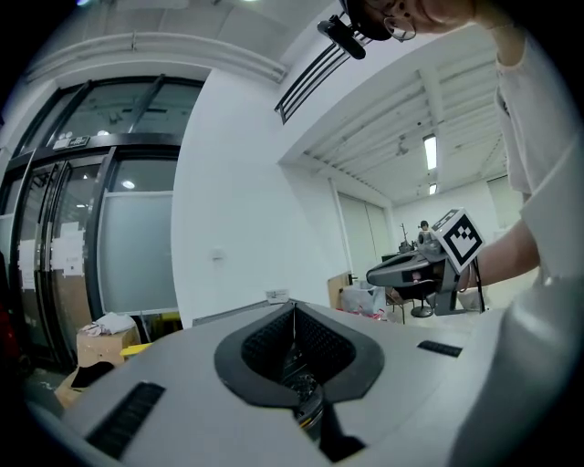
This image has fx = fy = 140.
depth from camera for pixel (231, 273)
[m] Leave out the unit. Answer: 1.16
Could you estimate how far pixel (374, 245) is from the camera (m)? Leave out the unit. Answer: 3.60
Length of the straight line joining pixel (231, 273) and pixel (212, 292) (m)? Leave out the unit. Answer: 0.24
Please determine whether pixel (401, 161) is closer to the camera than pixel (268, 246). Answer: no
